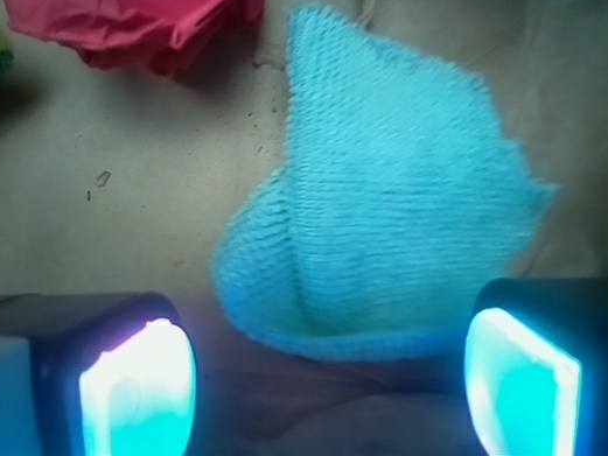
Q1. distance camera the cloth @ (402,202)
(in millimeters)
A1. approx. 79 mm

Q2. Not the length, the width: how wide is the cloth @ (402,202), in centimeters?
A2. approx. 5.8 cm

